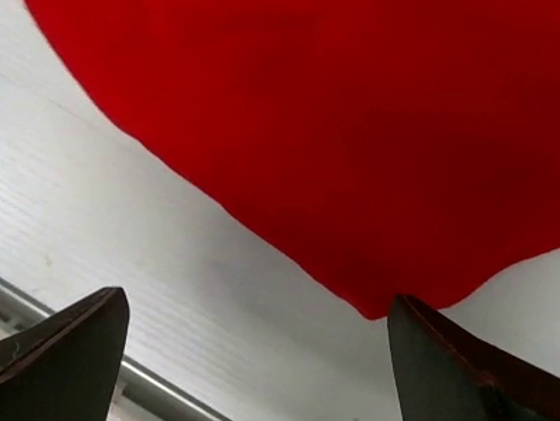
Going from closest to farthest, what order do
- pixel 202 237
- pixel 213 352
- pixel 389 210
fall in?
1. pixel 389 210
2. pixel 202 237
3. pixel 213 352

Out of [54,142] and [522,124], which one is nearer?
[522,124]

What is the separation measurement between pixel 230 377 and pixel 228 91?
116 millimetres

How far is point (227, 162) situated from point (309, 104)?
0.106 ft

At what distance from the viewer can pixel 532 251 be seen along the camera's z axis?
0.152 metres

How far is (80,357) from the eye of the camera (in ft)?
0.375

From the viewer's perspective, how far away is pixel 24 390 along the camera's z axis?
0.294 ft

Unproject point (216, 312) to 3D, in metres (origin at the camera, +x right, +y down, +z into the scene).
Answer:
(-0.023, 0.038, 0.202)

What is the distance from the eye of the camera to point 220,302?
0.199 m

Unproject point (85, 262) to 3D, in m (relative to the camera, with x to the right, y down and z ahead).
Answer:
(-0.074, 0.020, 0.211)

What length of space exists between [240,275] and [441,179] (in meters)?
0.076

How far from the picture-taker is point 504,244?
0.503ft

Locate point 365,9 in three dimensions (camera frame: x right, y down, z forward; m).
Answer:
(0.021, -0.048, 0.136)

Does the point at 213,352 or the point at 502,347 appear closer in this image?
the point at 502,347

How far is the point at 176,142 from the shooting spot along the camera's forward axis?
172mm

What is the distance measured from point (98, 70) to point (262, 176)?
59 mm

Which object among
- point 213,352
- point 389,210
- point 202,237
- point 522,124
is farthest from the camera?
point 213,352

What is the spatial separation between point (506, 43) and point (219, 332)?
13.7cm

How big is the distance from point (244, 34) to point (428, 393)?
3.95 inches

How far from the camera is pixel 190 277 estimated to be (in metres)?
0.198

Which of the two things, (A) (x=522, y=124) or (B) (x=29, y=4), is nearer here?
(A) (x=522, y=124)

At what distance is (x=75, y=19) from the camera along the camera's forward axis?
0.163 m

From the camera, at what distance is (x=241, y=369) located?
21.3cm
